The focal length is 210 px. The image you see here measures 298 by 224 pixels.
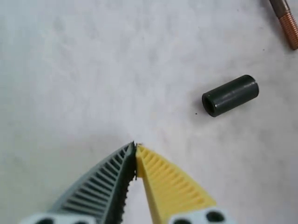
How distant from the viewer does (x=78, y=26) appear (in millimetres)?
164

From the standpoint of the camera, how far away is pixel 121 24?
6.51 inches

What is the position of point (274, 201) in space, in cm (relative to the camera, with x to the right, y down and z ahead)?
(8.5, 6.0, 14.4)

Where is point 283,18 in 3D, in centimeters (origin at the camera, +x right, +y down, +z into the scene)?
(10.3, -7.3, 16.1)

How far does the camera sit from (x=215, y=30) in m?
0.167

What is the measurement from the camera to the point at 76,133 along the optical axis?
0.487 ft

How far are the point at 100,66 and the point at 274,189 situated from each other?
0.152m

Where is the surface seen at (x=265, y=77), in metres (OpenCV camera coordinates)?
(0.088, -0.027, 0.160)

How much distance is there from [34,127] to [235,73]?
6.01 inches

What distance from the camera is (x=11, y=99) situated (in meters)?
0.151

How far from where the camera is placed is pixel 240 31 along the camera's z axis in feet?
0.547

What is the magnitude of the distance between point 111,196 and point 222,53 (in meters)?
0.132

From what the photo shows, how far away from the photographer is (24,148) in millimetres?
146

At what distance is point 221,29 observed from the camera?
167 millimetres

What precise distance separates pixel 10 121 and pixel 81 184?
0.091 m

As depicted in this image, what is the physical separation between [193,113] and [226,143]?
31 millimetres

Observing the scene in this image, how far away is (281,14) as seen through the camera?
162 millimetres

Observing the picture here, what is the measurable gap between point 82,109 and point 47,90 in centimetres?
2.9
